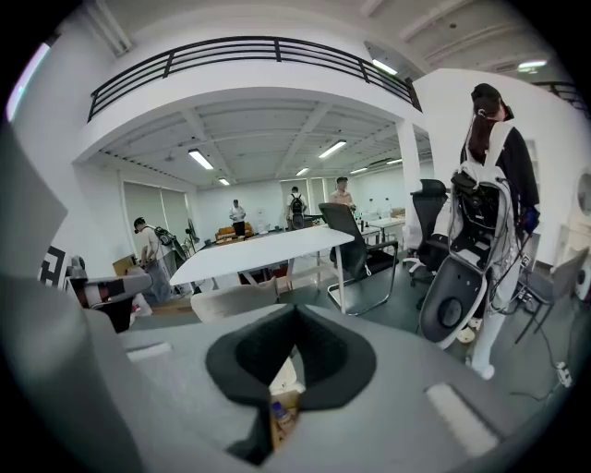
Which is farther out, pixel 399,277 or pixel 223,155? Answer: pixel 223,155
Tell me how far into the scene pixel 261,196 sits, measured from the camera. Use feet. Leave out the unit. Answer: 19.4
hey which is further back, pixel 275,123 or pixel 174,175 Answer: pixel 174,175
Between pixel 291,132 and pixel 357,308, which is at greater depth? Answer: pixel 291,132
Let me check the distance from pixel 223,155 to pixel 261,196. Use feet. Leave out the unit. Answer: 9.1
